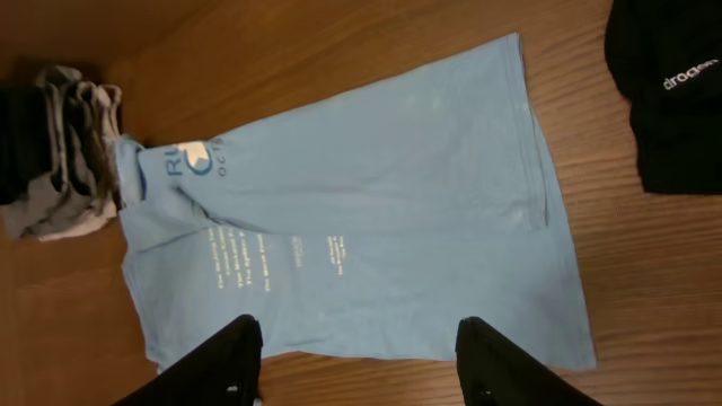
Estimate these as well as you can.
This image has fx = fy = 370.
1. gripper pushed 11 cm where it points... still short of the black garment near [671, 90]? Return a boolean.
True
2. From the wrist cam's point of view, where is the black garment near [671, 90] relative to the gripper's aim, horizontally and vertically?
Move the gripper 26.0 cm to the right and 3.0 cm up.
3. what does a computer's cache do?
It keeps recently or often used data somewhere quick to reach so it doesn't have to be fetched from slower storage again.
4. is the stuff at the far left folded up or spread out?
It's folded up and stacked in a pile.
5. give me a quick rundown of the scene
A light blue garment with printed text is laid out on a brown wooden surface, partly folded over. There's a stack of folded fabric on the left and a black cloth item with white lettering at the upper right. Two dark gripper fingers poke in from the bottom edge.
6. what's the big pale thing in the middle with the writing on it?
It's a light blue piece of clothing, probably a shirt.
